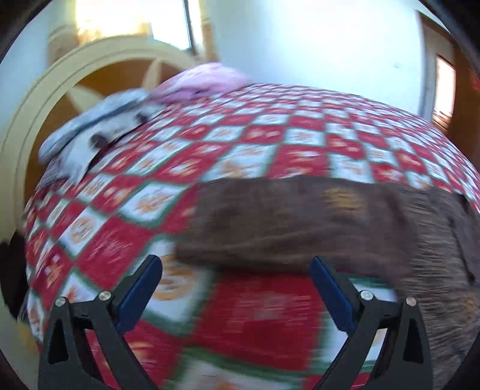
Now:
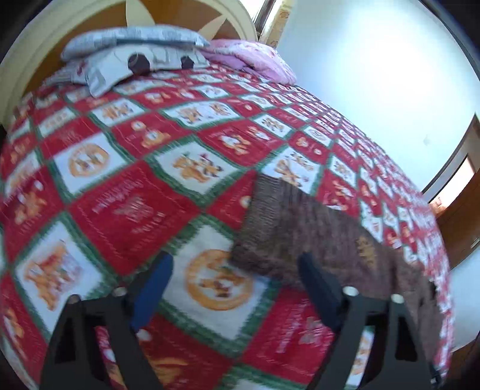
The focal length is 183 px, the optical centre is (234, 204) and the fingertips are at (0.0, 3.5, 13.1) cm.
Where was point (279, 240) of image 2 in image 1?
[218, 229]
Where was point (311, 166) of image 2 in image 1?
[264, 151]
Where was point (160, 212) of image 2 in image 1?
[127, 243]
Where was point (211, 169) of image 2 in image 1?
[162, 199]
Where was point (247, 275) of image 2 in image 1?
[192, 267]
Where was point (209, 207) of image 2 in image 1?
[159, 227]
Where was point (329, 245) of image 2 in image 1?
[282, 213]
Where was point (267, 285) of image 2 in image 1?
[212, 271]
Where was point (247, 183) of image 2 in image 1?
[190, 195]
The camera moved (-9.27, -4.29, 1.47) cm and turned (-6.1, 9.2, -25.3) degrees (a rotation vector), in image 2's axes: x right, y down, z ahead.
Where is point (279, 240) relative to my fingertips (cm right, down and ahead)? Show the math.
Same point in image 1: (218, 229)
Lens distortion: small
Corrected for the turn = (218, 229) rotated by (6.1, -9.2, 25.3) degrees = (184, 194)
Shift in x = 184 - 279 = -95 px
Pixels from centre = 184 - 234 = -50 px
Depth = (focal length × move right - pixels from centre × move ahead) / shift = (183 × (-9.27) - (-50) × 1.47) / (-95) = (-1696.41 - (-73.5)) / (-95) = -1622.91 / (-95) = 17.1 cm
Right of the camera ≈ 4.4 cm
Down from the camera ≈ 3.5 cm
From the fingertips = (right, down, depth) - fingertips = (4.4, 3.5, 17.1) - (0.0, 3.5, 13.1) = (4.4, 0.0, 4.0) cm
Between the fingers? no
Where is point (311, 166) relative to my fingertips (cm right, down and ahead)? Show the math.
Same point in image 1: (264, 151)
Lens distortion: too large to triangulate
Depth ≈ 30.3 cm
Right of the camera ≈ 13.7 cm
Down from the camera ≈ -6.7 cm
From the fingertips = (right, down, depth) - fingertips = (13.7, -6.7, 30.3) - (0.0, 3.5, 13.1) = (13.7, -10.2, 17.2) cm
Between the fingers? no
